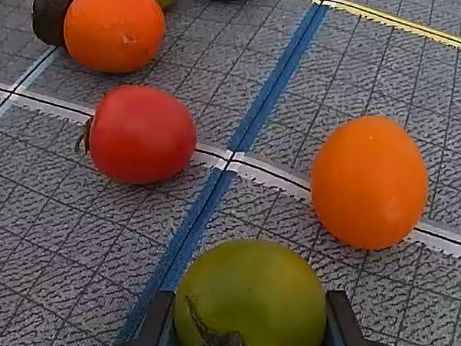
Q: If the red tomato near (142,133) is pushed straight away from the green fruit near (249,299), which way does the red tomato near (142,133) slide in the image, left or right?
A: Left.
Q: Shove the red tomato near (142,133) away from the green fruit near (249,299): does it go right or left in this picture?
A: Left.
